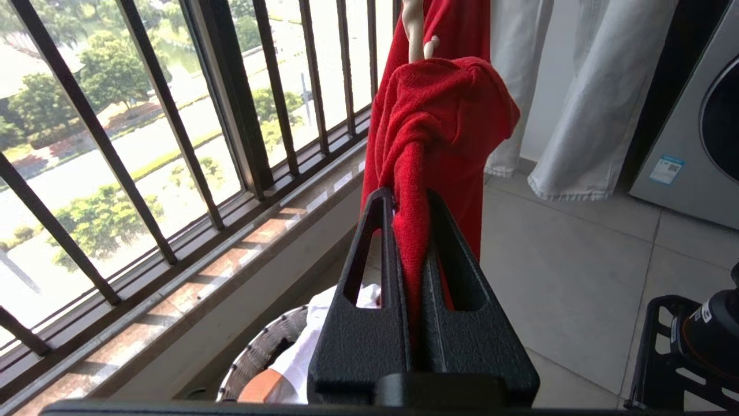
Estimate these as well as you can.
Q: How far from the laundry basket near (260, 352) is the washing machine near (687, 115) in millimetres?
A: Somewhere around 1348 mm.
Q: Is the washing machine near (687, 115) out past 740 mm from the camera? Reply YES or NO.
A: YES
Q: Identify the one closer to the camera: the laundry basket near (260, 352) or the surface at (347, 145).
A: the laundry basket near (260, 352)
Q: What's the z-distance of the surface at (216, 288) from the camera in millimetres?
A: It's roughly 864 mm from the lens.
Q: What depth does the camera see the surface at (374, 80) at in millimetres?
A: Around 1279 mm.
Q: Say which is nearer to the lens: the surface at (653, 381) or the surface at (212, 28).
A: The surface at (653, 381), I think.
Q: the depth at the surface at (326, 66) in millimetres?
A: Roughly 1095 mm from the viewpoint.
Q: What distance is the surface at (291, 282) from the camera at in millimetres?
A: It's roughly 1103 mm from the lens.
